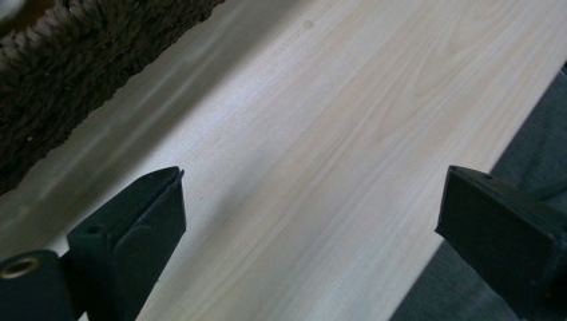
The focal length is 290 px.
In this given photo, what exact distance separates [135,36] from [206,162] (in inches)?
2.68

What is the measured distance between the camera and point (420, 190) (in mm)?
181

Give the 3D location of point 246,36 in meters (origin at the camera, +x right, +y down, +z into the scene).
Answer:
(-0.022, -0.073, 0.170)

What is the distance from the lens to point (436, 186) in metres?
0.18

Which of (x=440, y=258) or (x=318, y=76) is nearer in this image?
(x=318, y=76)

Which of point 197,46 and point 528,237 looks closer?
point 528,237

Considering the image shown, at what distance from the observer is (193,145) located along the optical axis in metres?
0.16

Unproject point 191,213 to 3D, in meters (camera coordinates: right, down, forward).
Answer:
(-0.048, 0.028, 0.153)

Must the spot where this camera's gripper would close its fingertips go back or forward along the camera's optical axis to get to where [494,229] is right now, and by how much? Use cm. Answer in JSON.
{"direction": "back", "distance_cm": 4.1}

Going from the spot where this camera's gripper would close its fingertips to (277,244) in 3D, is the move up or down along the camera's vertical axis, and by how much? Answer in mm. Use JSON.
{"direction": "down", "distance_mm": 39}

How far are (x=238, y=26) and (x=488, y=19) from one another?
0.18m

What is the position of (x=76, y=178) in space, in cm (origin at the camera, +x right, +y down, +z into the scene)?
(-10.3, 0.9, 14.4)

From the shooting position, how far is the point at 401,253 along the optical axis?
6.84 inches

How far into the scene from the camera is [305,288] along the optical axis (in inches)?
6.31

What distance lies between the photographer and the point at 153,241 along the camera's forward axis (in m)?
0.07

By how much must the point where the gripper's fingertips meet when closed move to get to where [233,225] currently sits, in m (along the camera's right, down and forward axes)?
(-0.037, 0.027, 0.043)

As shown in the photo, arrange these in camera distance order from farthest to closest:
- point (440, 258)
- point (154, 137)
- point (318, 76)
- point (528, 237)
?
point (440, 258) → point (318, 76) → point (154, 137) → point (528, 237)

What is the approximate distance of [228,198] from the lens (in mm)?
158

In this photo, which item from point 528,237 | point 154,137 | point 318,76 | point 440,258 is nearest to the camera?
point 528,237

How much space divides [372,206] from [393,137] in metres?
0.05

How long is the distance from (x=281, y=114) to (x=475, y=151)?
0.13 meters

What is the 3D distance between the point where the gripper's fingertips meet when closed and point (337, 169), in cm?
6.3

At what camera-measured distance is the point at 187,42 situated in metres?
0.16

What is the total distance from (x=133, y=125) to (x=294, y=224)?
0.10 m

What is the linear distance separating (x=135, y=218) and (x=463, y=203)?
8.7 cm

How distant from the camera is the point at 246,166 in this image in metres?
0.16

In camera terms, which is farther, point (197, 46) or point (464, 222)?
point (197, 46)
